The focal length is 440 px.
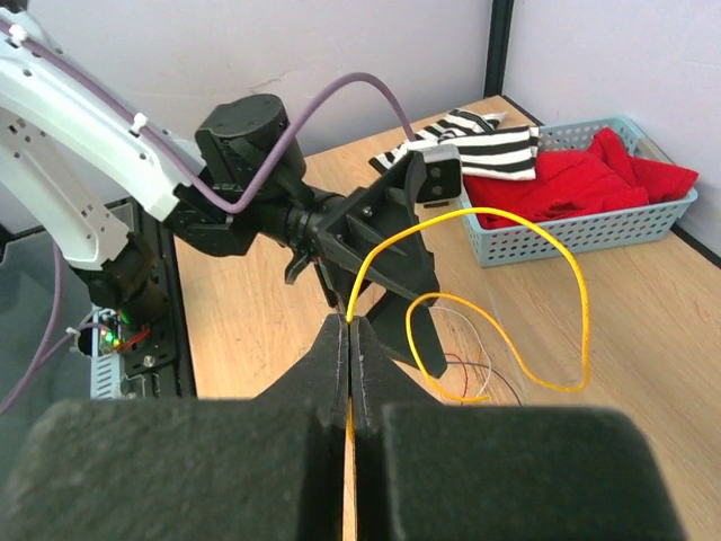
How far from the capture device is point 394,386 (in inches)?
3.44

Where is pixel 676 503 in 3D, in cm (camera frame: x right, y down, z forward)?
(30.5, 22.4, 42.6)

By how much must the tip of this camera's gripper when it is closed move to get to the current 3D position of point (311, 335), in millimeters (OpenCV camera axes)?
(-64, 66, 451)

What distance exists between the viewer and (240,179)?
337 millimetres

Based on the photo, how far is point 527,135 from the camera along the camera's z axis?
0.682 metres

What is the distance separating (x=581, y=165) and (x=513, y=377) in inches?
13.72

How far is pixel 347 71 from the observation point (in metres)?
0.845

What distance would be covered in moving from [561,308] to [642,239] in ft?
0.559

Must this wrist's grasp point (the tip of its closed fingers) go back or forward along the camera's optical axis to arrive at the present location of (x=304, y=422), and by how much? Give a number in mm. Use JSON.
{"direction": "back", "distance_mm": 110}

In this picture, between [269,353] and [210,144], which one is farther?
[269,353]

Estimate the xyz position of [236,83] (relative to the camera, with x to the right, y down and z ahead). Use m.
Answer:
(-0.226, -0.336, 0.781)

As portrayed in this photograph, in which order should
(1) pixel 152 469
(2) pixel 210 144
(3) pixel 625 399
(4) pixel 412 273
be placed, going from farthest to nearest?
(3) pixel 625 399, (2) pixel 210 144, (4) pixel 412 273, (1) pixel 152 469

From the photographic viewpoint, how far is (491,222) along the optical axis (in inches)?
25.20

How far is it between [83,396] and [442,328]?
47.7 cm

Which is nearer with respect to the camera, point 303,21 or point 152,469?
point 152,469

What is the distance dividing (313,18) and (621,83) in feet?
1.685

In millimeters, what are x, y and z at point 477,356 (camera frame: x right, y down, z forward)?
(142, 104, 553)

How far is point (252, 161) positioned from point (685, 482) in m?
0.508

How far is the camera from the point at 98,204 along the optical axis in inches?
19.55

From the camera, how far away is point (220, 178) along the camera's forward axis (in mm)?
354

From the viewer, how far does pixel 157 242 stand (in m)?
0.752

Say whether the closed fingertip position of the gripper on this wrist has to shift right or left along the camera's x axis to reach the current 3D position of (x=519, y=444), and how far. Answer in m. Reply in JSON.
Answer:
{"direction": "right", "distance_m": 0.017}

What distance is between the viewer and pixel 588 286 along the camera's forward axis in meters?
0.600

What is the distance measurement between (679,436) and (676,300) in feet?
0.618

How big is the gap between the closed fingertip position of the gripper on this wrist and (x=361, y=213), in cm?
15.4

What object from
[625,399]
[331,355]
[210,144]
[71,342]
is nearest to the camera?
[331,355]

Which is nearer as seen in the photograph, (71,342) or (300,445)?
(300,445)
